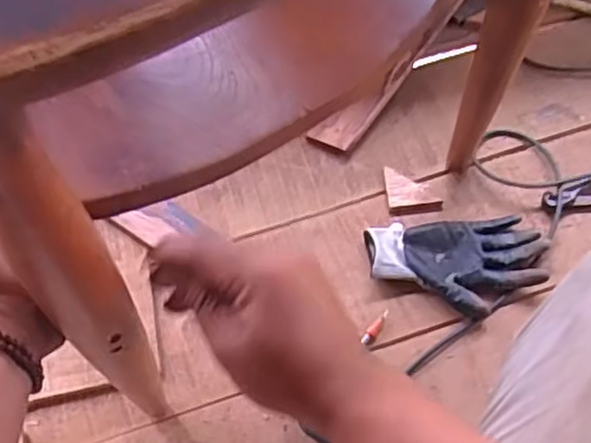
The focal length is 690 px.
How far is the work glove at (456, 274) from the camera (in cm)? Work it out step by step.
Edges: (368, 256), (549, 244)
Real size ≈ 21.7 cm
Size in pixels = sqrt((549 - 368)^2 + (256 - 244)^2) = 181 px
Distance from the camera = focal length * real size / size in pixels = 690 * 21.7 / 181 = 82.7 cm
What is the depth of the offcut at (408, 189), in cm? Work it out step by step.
Edges: (385, 190), (441, 190)
Real size ≈ 7.2 cm
Size in pixels = 441 - 385 = 56 px
Distance from the camera = focal length * real size / size in pixels = 690 * 7.2 / 56 = 88.7 cm
